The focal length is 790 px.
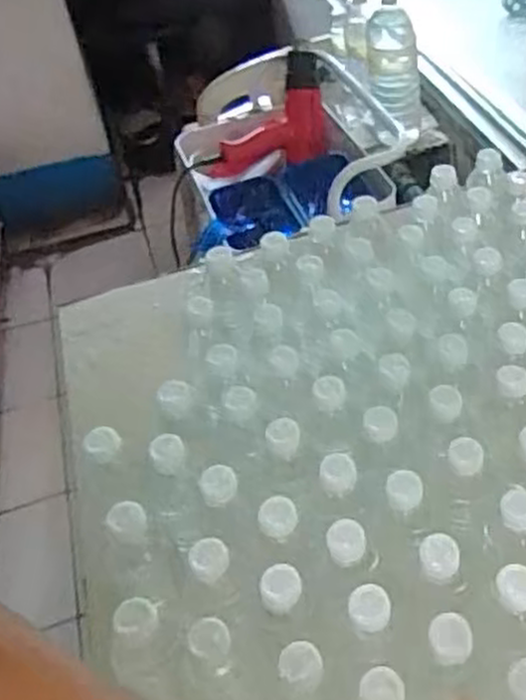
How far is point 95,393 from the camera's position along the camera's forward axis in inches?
37.53

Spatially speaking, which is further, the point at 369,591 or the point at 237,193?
the point at 237,193

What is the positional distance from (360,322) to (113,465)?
254 mm

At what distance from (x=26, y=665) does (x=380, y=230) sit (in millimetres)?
576

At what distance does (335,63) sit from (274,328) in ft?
2.685

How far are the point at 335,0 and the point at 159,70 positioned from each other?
2.677 ft

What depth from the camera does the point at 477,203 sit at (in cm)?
82.6

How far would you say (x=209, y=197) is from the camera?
136.4cm

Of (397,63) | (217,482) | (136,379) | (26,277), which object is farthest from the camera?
(26,277)

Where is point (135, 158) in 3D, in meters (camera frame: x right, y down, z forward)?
(-0.455, -0.701, 2.878)

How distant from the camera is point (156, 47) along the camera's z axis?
2.624 meters

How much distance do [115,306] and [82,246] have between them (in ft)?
5.093

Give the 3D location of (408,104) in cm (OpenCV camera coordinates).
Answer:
(26.3, -44.9, 138.0)

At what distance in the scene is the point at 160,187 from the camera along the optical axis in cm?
264.2

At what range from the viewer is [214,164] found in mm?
1378

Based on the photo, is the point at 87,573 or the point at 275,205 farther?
the point at 275,205

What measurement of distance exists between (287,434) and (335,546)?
0.344ft

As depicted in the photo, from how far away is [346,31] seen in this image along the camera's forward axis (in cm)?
138.8

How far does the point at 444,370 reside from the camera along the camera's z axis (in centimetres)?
68.9

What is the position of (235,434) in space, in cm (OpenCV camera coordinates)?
(-2.2, 7.1, 71.0)

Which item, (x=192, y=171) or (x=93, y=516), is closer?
(x=93, y=516)

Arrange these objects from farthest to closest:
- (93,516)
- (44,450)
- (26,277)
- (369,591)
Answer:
(26,277), (44,450), (93,516), (369,591)

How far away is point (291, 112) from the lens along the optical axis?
1.403 metres
